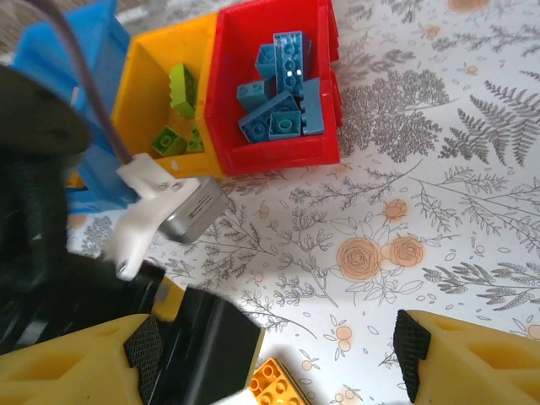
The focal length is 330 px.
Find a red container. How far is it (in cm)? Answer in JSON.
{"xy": [248, 24], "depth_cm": 36.7}
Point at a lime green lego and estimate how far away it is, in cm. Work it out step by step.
Location: (182, 80)
Endpoints: (182, 64), (185, 117)
Span in the image = √((185 - 182)² + (117 - 64)²) = 53 px
True span ≈ 6.8 cm
Distance = focal length × true span / span in the image = 330 × 6.8 / 53 = 42.3 cm
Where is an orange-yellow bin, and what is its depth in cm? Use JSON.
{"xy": [141, 113], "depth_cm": 39.6}
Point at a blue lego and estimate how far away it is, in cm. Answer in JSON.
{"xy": [254, 124], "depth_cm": 35.3}
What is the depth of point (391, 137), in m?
0.33
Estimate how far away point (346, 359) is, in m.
0.27
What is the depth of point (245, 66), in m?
0.39
